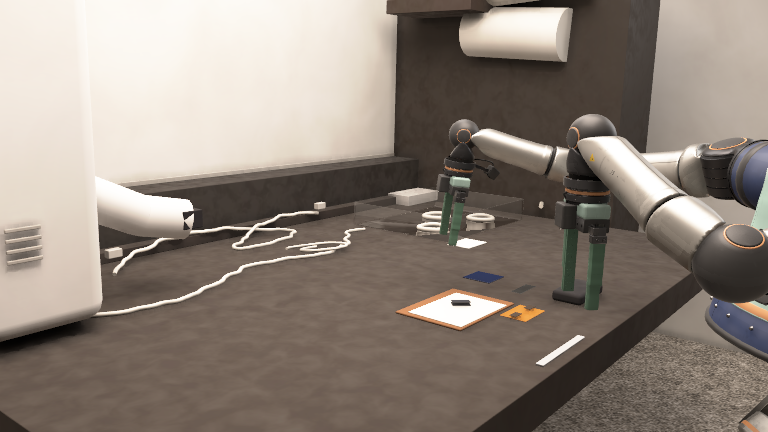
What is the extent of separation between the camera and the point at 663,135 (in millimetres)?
3199

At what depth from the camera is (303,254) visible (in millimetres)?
1890

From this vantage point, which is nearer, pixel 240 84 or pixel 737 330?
pixel 737 330

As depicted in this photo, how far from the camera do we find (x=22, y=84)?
1.121 metres

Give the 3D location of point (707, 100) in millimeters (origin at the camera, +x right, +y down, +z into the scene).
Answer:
(1440, -514, 3061)

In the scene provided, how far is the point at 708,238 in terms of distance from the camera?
0.757 meters

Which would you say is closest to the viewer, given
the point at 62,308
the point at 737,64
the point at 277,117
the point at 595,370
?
the point at 62,308

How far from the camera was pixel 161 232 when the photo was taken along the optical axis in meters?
1.472

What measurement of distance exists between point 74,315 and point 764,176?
1.192m

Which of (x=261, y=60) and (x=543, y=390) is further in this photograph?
(x=261, y=60)

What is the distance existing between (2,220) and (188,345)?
1.215 feet

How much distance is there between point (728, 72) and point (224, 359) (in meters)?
2.684

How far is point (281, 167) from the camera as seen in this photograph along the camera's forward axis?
2.412 metres

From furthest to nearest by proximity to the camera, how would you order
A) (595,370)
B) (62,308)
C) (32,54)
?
(595,370)
(62,308)
(32,54)

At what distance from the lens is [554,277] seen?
1721 mm

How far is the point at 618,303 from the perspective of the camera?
1.527 m

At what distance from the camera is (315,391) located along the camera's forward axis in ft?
3.488

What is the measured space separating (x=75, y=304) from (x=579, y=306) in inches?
40.08

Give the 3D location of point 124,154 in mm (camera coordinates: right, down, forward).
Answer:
(-731, -173, 1936)

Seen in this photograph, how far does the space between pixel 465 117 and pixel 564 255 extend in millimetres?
1673

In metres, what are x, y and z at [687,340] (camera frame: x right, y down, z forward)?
(1.435, 0.589, 3.252)

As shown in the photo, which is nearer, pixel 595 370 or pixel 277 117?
pixel 595 370

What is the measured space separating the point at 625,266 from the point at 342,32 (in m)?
1.354
